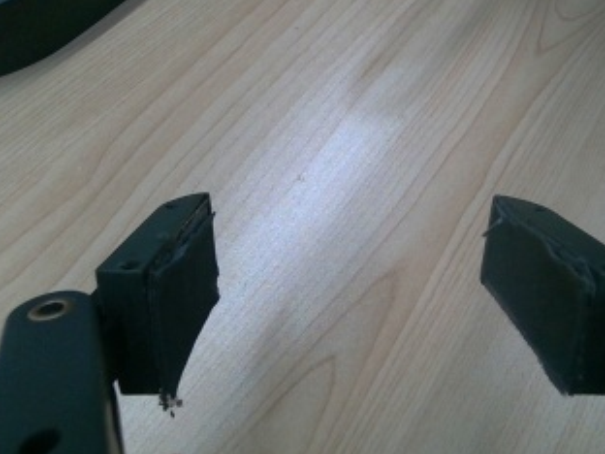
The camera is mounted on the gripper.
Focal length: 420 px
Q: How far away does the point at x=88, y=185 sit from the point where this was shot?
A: 18 centimetres
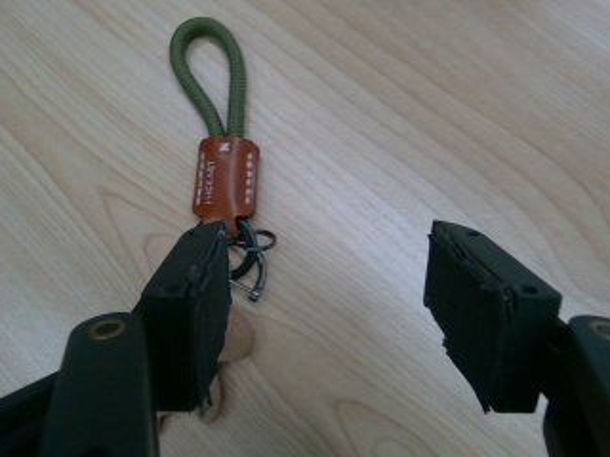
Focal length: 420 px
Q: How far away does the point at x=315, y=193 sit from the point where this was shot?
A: 17 centimetres
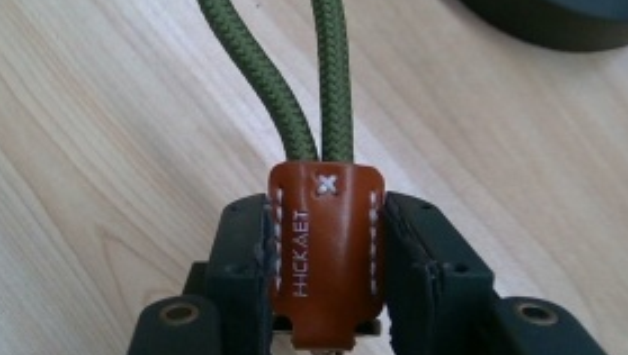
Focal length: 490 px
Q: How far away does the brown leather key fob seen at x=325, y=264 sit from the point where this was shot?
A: 10 centimetres
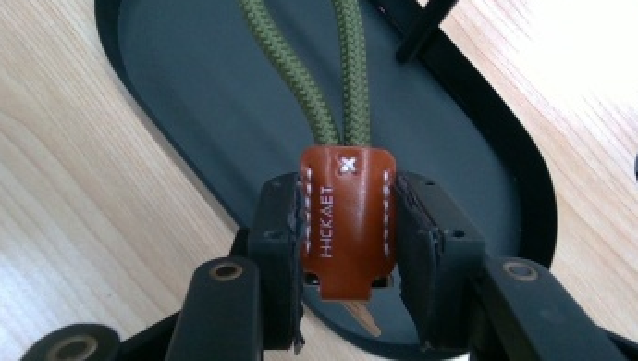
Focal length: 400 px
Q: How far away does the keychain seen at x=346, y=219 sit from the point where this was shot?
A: 10 centimetres
